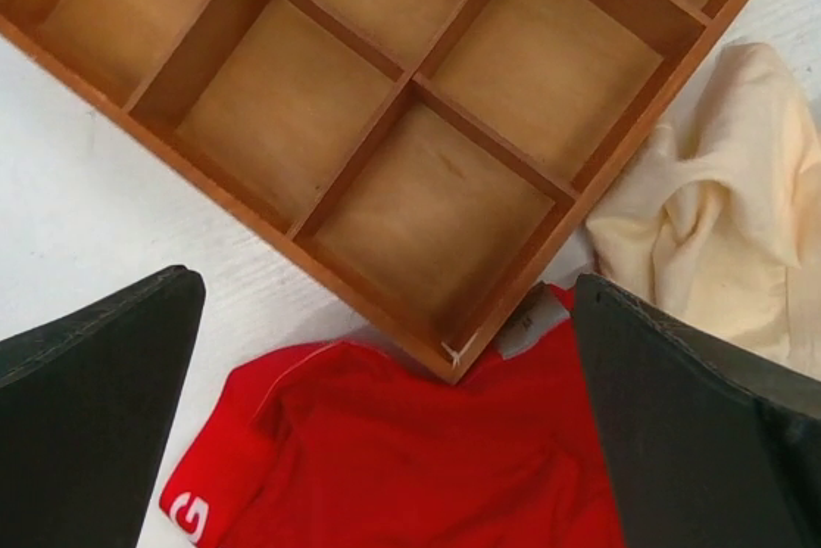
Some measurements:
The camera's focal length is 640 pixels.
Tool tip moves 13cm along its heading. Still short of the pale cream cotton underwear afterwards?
no
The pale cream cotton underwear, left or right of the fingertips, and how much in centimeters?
right 13.6
